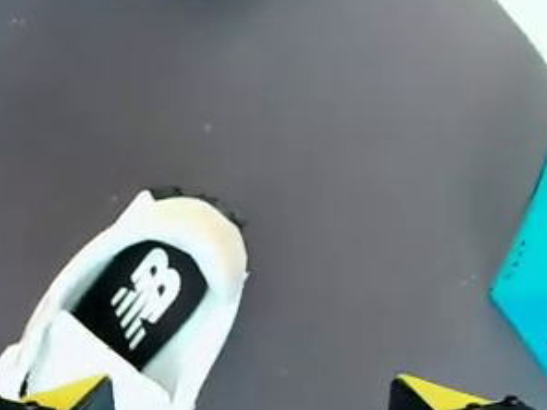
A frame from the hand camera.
Query: Work out how far the surface at (424,337) is from the surface at (74,362). No need to be exact.
Result: 28 centimeters
Query: Work out how far the surface at (348,24) is from the surface at (368,74). No need to be exact.
Result: 5 centimeters
Query: Work out how far the surface at (268,268) is from the surface at (250,104). No need to be exact.
Result: 12 centimeters
Query: What's the depth of the surface at (368,74) in this frame? No need to be exact.
Result: 32 centimeters
Query: Which is further off, the surface at (268,268) or the surface at (348,24)?
Result: the surface at (348,24)
